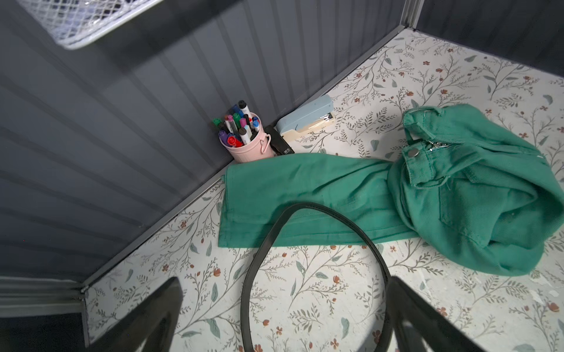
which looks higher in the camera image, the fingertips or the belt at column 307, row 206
the belt at column 307, row 206
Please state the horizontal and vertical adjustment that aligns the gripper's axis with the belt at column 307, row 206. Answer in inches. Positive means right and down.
2.1, 5.8
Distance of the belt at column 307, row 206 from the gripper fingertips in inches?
12.5
